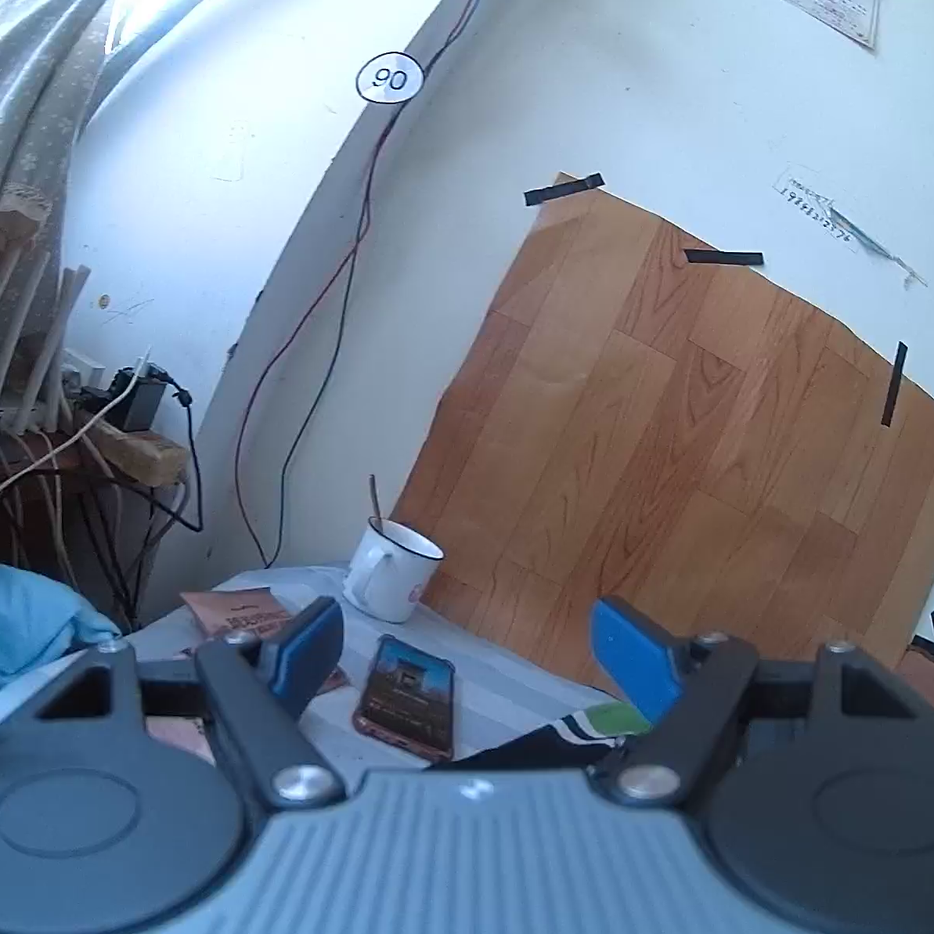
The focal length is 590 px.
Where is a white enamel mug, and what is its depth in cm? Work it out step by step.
Location: (393, 564)
Endpoints: (356, 552), (423, 590)
Apparent size = √((423 - 356)² + (590 - 552)²) = 77 px
True size ≈ 8.1 cm
Depth = focal length × true size / apparent size = 590 × 8.1 / 77 = 62.1 cm
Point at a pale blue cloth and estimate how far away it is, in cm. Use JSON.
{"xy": [6, 611], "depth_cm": 29.0}
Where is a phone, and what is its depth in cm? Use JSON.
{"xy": [406, 699], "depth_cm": 45.9}
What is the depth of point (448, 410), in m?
0.740
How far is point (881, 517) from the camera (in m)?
0.704
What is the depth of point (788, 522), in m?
0.714
